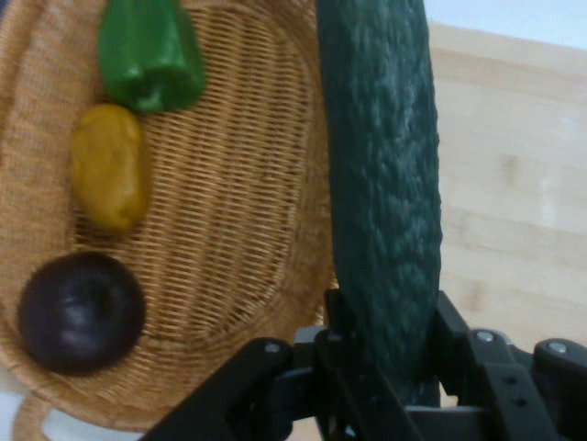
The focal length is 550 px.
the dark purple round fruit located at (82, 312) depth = 14.0 inches
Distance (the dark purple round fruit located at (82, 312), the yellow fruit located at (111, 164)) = 4.0 inches
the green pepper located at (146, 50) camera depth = 14.8 inches
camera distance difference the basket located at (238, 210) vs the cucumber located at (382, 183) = 11.0 inches
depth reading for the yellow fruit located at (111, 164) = 15.0 inches
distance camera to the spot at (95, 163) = 15.0 inches
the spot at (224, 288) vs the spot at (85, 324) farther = the spot at (224, 288)
